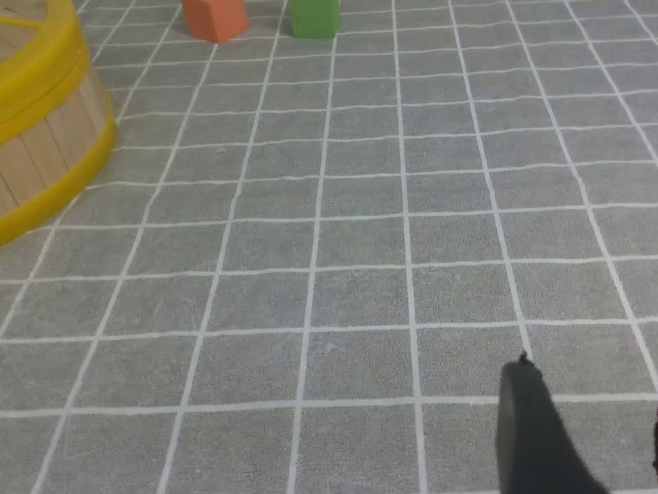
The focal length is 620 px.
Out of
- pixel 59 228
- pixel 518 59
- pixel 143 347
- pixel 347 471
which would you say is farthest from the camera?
pixel 518 59

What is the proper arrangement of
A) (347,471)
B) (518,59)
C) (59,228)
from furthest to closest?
(518,59)
(59,228)
(347,471)

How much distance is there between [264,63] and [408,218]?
214mm

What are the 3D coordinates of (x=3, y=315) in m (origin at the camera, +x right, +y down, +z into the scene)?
(-0.158, 0.033, 0.307)

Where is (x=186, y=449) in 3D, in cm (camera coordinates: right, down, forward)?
(-5.6, 7.9, 24.4)

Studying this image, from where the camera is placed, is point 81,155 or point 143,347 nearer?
point 143,347

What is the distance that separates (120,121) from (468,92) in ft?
0.788

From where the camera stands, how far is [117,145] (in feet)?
1.358

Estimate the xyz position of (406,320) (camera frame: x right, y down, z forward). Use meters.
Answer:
(0.035, 0.033, 0.280)

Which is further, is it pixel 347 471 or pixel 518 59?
pixel 518 59

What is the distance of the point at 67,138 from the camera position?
36.5 centimetres

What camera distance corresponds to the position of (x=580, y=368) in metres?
0.253

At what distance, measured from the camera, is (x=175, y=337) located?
0.940 ft

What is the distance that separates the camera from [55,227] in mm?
356

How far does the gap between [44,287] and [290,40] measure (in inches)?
11.31

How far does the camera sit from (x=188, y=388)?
0.265 meters

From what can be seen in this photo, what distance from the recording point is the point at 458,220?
1.075 feet

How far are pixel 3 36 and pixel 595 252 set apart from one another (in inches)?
13.72

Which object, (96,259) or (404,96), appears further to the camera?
(404,96)

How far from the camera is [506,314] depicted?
0.277 meters

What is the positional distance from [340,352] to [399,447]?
5.2cm

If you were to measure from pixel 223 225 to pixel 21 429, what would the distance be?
0.139 metres

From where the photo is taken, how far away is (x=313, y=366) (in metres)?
0.266
